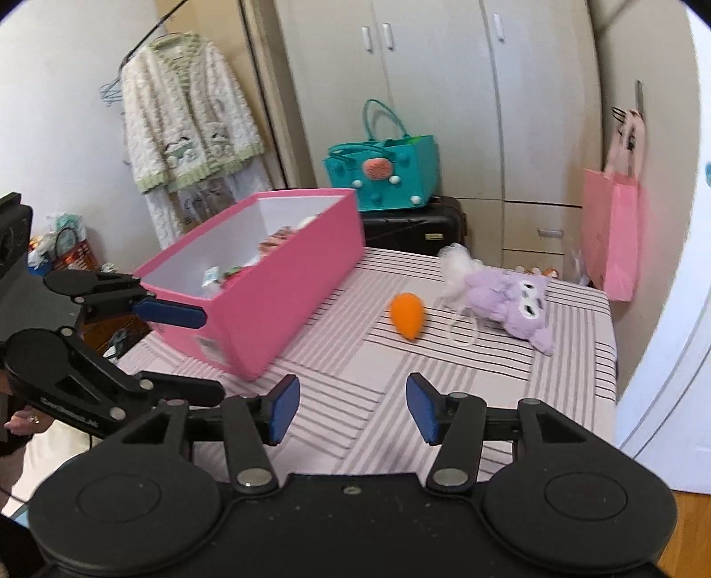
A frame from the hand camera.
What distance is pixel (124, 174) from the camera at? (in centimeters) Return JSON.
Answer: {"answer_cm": 136.6}
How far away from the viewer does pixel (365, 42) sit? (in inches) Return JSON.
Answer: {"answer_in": 33.0}
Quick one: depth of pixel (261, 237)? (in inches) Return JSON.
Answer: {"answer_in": 23.3}
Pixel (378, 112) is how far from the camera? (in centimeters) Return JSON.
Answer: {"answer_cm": 98.8}
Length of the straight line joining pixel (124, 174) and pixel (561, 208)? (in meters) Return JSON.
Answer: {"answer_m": 2.010}
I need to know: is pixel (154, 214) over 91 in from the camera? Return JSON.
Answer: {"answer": false}
